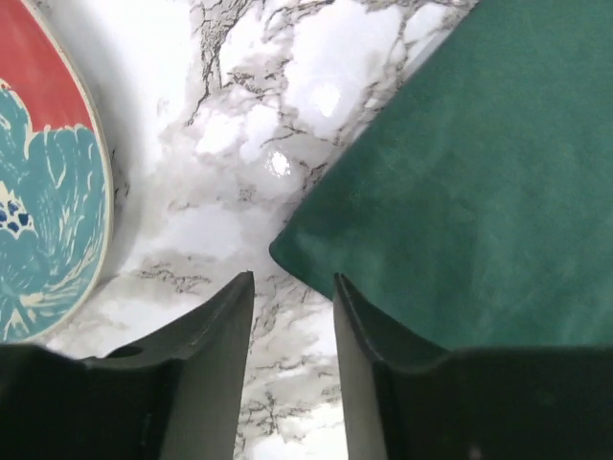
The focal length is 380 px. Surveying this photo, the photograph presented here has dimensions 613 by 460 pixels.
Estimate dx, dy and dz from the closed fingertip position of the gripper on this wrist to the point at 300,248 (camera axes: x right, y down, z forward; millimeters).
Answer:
(2, -12, 39)

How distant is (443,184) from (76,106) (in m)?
0.161

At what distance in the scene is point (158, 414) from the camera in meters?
0.056

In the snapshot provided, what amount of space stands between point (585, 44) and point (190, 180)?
0.176 meters

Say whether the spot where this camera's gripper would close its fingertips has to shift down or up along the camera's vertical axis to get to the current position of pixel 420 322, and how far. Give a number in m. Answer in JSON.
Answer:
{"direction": "down", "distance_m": 0.027}

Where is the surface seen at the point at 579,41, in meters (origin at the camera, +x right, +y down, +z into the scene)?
(0.104, -0.074, 0.142)

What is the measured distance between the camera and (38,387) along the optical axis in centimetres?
3.6

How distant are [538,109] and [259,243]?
0.454 feet

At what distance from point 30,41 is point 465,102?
7.00 inches

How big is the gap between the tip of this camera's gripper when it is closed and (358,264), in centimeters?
5.0

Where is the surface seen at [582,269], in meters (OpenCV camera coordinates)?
(0.130, 0.017, 0.176)

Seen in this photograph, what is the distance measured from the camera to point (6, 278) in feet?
0.670

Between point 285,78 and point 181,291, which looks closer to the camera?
point 285,78

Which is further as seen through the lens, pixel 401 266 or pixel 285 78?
pixel 401 266

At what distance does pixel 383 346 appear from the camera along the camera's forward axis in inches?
3.03

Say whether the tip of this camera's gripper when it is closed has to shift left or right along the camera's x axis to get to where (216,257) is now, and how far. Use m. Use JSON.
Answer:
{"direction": "left", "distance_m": 0.042}

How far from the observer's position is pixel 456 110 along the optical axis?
0.155 m

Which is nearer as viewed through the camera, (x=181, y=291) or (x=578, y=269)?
(x=578, y=269)

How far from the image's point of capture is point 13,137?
0.176 m

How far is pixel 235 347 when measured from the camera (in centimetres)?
10.9

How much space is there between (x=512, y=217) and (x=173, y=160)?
0.531 ft

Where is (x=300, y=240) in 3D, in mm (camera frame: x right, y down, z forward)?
(-4, 3, 186)

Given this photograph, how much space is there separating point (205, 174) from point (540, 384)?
0.172m

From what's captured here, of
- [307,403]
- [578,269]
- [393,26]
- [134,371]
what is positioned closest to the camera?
[134,371]

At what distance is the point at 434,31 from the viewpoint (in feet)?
0.484

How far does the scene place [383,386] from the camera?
51mm

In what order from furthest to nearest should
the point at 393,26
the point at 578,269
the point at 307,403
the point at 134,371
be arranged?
the point at 307,403, the point at 578,269, the point at 393,26, the point at 134,371
